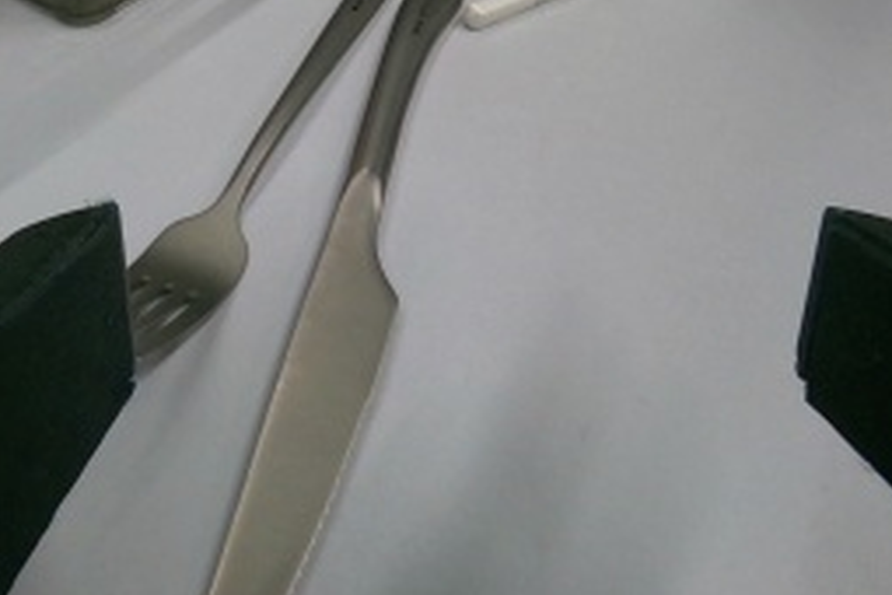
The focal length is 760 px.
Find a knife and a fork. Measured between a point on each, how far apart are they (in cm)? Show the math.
Knife: pixel (341, 337), depth: about 17.0 cm
Fork: pixel (183, 271), depth: about 17.7 cm
Difference in the image plane: about 4.0 cm
Depth difference = 17.7 - 17.0 = 0.7 cm
Total distance = sqrt(difference in the image plane^2 + depth difference^2) = sqrt(4.0^2 + 0.7^2) = 4.1 cm
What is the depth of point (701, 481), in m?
0.16
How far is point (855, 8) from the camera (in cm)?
30.2
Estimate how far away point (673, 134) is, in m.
0.23
